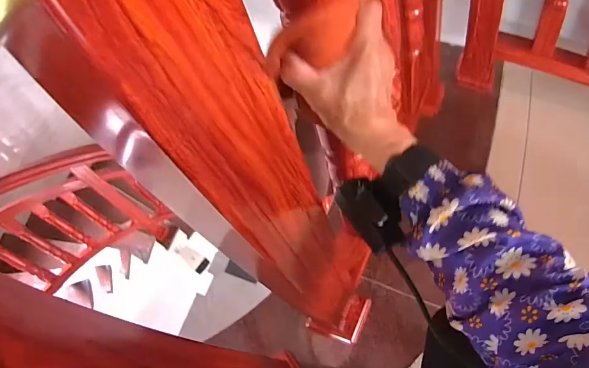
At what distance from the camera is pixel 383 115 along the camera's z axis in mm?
313

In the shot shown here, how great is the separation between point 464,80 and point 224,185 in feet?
2.889

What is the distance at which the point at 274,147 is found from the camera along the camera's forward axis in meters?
0.226

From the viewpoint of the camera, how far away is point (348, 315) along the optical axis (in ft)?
2.276

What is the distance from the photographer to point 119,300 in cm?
181.0

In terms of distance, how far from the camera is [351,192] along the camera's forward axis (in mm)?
323

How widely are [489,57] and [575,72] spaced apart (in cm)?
21.8

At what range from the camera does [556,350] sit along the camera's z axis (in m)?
0.188

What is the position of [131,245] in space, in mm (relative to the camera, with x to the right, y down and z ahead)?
(-947, 355, 2140)

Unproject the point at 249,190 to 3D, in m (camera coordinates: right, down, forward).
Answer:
(-0.024, 0.003, 0.212)

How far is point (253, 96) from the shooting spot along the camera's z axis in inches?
7.41

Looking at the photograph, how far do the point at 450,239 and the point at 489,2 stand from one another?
2.157 ft

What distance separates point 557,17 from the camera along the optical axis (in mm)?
640

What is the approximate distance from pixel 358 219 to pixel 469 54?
28.35 inches

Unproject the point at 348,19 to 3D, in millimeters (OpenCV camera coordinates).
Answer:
(39, -122, 274)

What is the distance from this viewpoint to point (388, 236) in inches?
12.48
